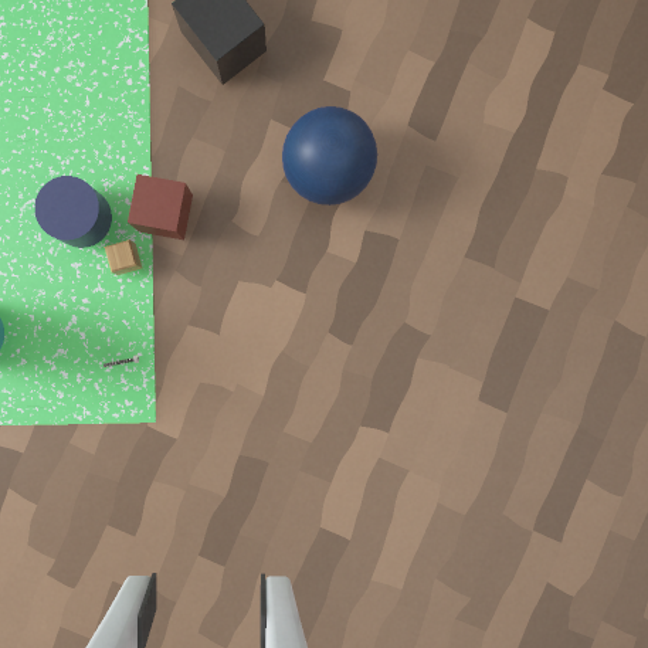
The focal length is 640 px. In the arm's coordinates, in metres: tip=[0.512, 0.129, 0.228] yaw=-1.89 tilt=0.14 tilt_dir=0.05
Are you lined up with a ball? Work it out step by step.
Ball: pixel (329, 155)
Where the gripper would land: (263, 428)
Gap right in the image ≈ 0.042 m
Gap up in the image ≈ 0.176 m
Image right, in the arm's axes = (cos(yaw), sin(yaw)) = (cos(-1.89), sin(-1.89)) = (-0.314, -0.949)
Image up, in the arm's axes = (-sin(yaw), cos(yaw)) = (0.949, -0.314)
Move = gap right · image right + gap up · image up = 0.042 · (-0.314, -0.949) + 0.176 · (0.949, -0.314) = (0.154, -0.095) m
Goal = tip + move = (0.512, 0.129) + (0.154, -0.095) = (0.666, 0.034) m
Length of the move = √(0.154² + (-0.095)²) = 0.181 m
Lined up (within 0.02 m)? 0.181 ≥ 0.02, so no
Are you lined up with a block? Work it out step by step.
Block: pixel (124, 257)
Where the gripper would land: (263, 428)
Gap right in the image ≈ -0.096 m
Gap up in the image ≈ 0.119 m
Image right, in the arm's axes = (cos(yaw), sin(yaw)) = (cos(-1.89), sin(-1.89)) = (-0.314, -0.949)
Image up, in the arm's axes = (-sin(yaw), cos(yaw)) = (0.949, -0.314)
Move = gap right · image right + gap up · image up = -0.096 · (-0.314, -0.949) + 0.119 · (0.949, -0.314) = (0.143, 0.054) m
Goal = tip + move = (0.512, 0.129) + (0.143, 0.054) = (0.655, 0.183) m
Length of the move = √(0.143² + 0.054²) = 0.153 m
Lined up (within 0.02 m)? 0.153 ≥ 0.02, so no
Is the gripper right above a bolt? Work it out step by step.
Bolt: pixel (128, 360)
Where the gripper would land: (263, 428)
Gap right in the image ≈ -0.096 m
Gap up in the image ≈ 0.047 m
Image right, in the arm's axes = (cos(yaw), sin(yaw)) = (cos(-1.89), sin(-1.89)) = (-0.314, -0.949)
Image up, in the arm's axes = (-sin(yaw), cos(yaw)) = (0.949, -0.314)
Move = gap right · image right + gap up · image up = -0.096 · (-0.314, -0.949) + 0.047 · (0.949, -0.314) = (0.075, 0.076) m
Goal = tip + move = (0.512, 0.129) + (0.075, 0.076) = (0.587, 0.205) m
Length of the move = √(0.075² + 0.076²) = 0.107 m
Lined up (within 0.02 m)? 0.107 ≥ 0.02, so no
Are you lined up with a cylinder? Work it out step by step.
Cylinder: pixel (73, 211)
Where the gripper would land: (263, 428)
Gap right in the image ≈ -0.127 m
Gap up in the image ≈ 0.146 m
Image right, in the arm's axes = (cos(yaw), sin(yaw)) = (cos(-1.89), sin(-1.89)) = (-0.314, -0.949)
Image up, in the arm's axes = (-sin(yaw), cos(yaw)) = (0.949, -0.314)
Move = gap right · image right + gap up · image up = -0.127 · (-0.314, -0.949) + 0.146 · (0.949, -0.314) = (0.178, 0.075) m
Goal = tip + move = (0.512, 0.129) + (0.178, 0.075) = (0.690, 0.204) m
Length of the move = √(0.178² + 0.075²) = 0.193 m
Lined up (within 0.02 m)? 0.193 ≥ 0.02, so no
